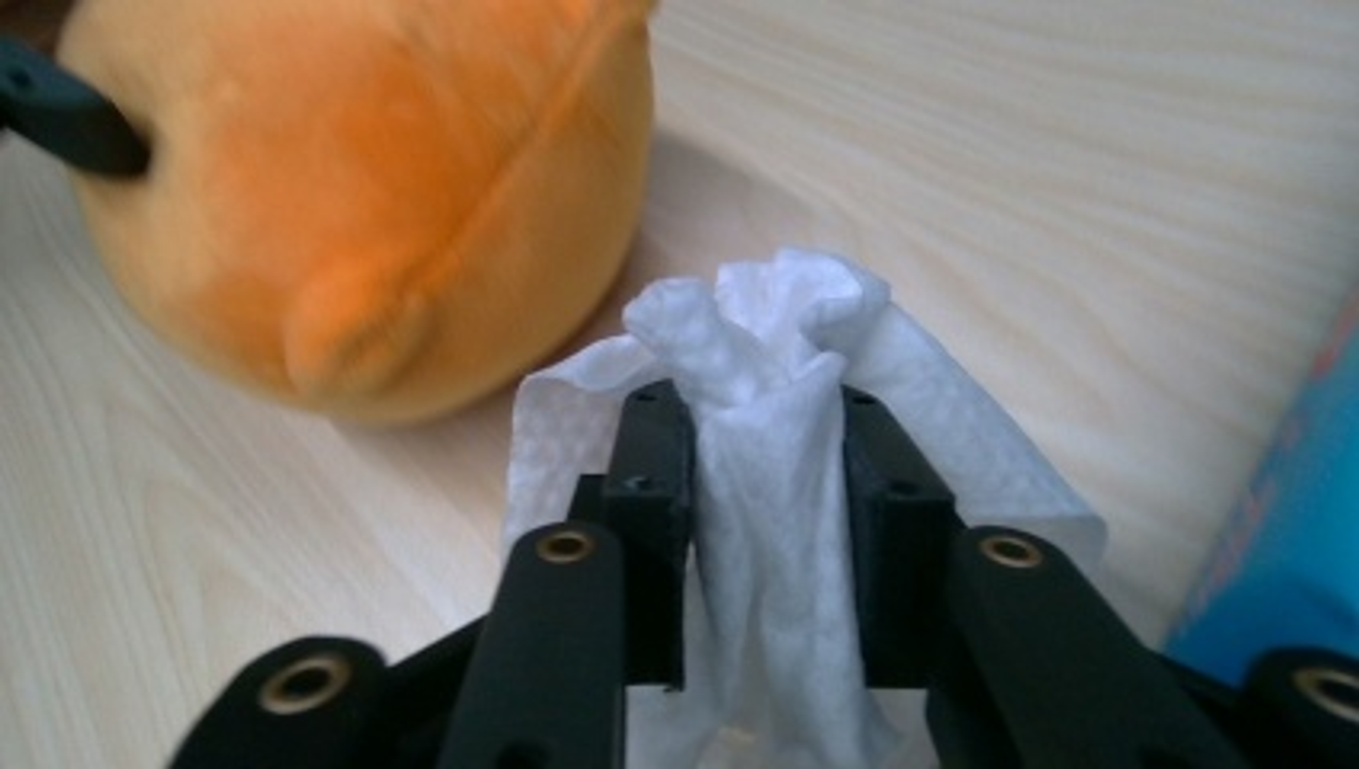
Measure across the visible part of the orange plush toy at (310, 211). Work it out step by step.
True size ≈ 11.6 cm
Edges: (88, 211), (636, 211)
Size in pixels = 636 - 88 = 548 px
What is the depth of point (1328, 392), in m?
0.114
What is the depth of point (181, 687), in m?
0.161
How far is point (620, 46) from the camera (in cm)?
14.1
